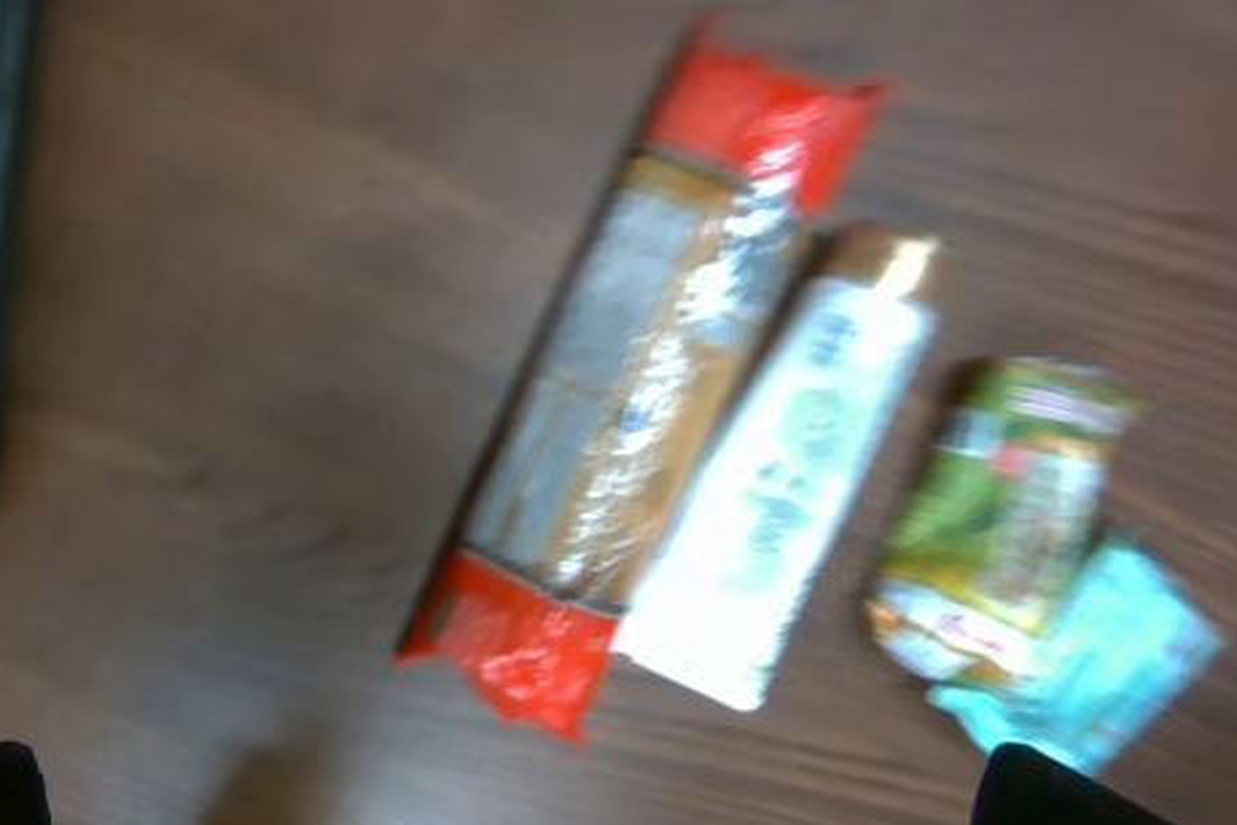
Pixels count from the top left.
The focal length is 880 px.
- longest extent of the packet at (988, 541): 14.3 centimetres.
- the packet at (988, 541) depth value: 36.8 centimetres.
